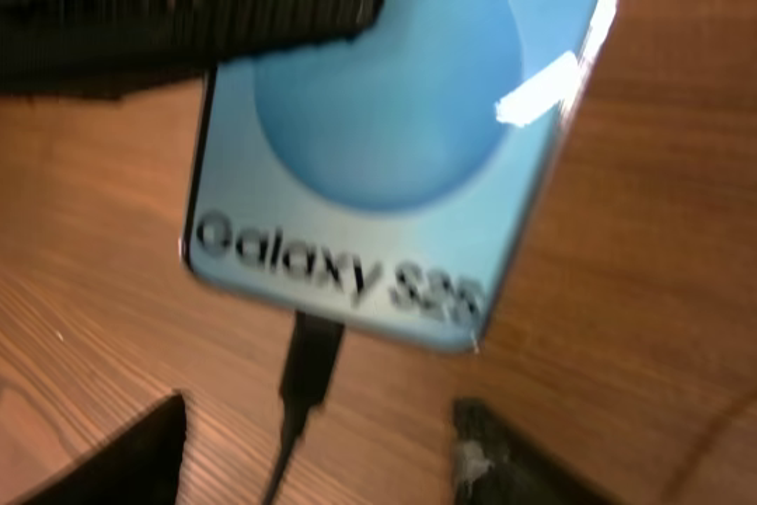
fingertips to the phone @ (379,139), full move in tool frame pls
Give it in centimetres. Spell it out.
Right by one centimetre, up by five centimetres and forward by two centimetres
